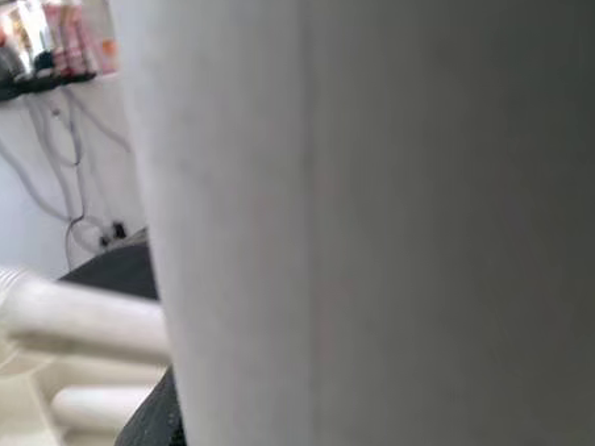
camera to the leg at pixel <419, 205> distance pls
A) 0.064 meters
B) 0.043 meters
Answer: B) 0.043 meters
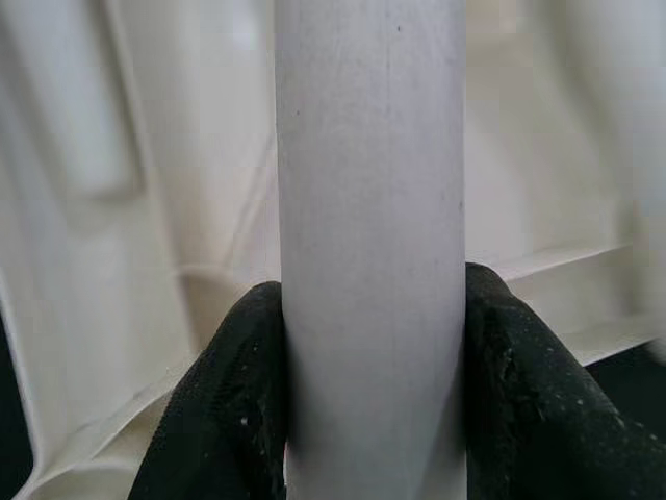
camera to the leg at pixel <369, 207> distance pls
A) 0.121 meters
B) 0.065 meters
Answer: B) 0.065 meters
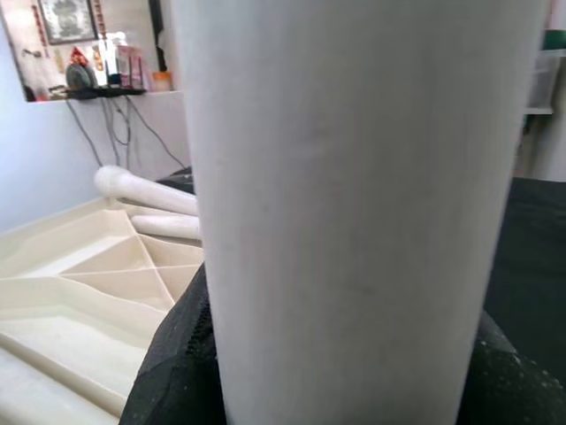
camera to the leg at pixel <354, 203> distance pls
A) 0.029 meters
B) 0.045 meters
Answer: B) 0.045 meters
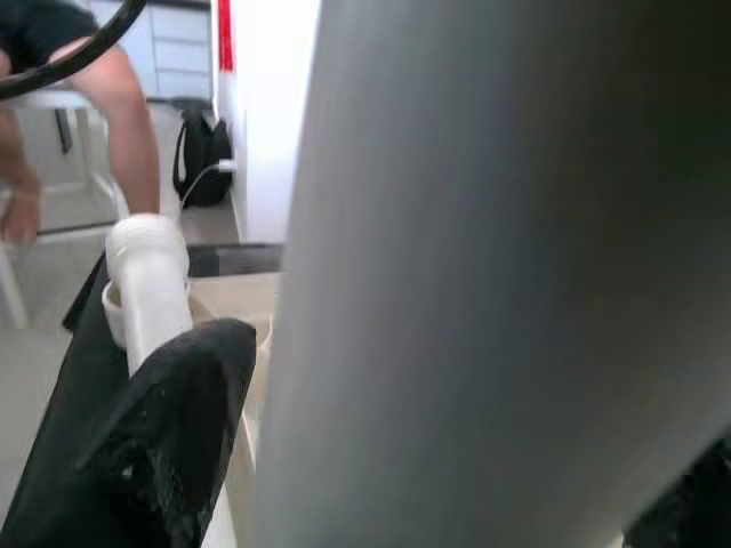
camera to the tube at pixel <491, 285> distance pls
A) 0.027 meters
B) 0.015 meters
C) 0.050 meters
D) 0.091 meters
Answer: C) 0.050 meters
